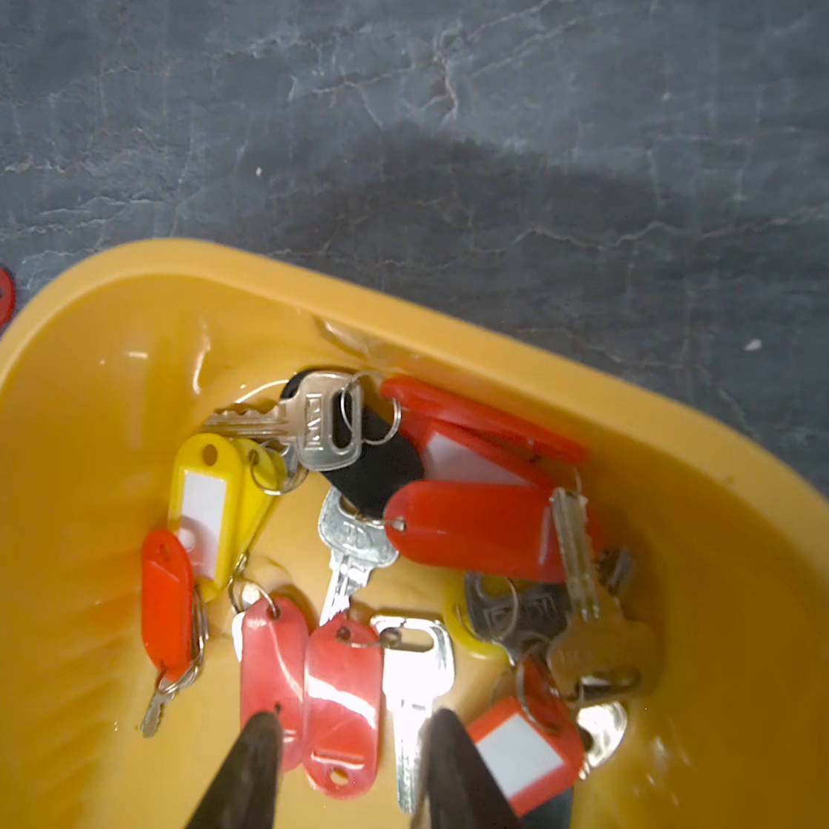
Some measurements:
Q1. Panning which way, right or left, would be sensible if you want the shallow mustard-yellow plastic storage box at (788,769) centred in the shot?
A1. right

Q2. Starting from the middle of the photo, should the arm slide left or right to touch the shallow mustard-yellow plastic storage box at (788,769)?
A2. right

